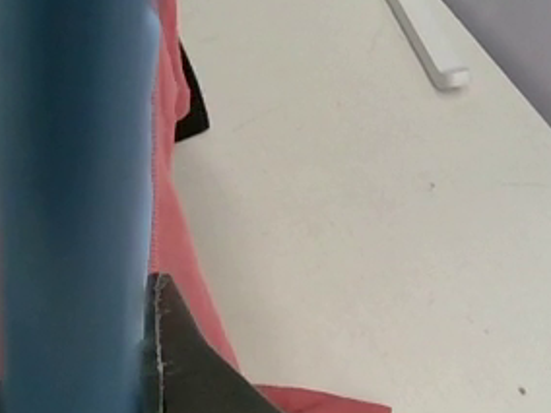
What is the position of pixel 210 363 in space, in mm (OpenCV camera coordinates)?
(-8, 20, 96)

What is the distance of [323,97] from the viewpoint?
799 mm

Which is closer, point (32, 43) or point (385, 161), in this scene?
point (32, 43)

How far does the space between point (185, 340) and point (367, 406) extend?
55.0cm

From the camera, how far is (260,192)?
2.358 feet

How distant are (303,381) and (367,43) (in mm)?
400

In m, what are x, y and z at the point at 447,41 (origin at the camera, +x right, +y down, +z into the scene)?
(0.184, -0.179, 0.853)

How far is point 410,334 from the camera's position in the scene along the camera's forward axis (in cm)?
67.5

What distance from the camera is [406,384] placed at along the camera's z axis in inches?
25.56

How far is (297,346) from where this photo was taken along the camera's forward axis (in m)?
0.646

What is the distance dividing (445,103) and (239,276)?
12.35 inches

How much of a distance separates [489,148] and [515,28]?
0.488 ft

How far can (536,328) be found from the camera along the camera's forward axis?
27.79 inches

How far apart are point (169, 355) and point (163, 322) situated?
0.013 m

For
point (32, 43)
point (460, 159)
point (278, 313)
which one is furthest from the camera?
point (460, 159)

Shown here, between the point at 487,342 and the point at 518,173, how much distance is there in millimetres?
197

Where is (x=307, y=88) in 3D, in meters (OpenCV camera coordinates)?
(0.031, -0.123, 0.801)

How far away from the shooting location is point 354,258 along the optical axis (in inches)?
27.70

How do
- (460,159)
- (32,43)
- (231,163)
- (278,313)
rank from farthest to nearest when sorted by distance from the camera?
1. (460,159)
2. (231,163)
3. (278,313)
4. (32,43)

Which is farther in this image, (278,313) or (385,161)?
(385,161)

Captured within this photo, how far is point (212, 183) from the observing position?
71.4 cm

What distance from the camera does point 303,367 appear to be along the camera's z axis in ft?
2.088
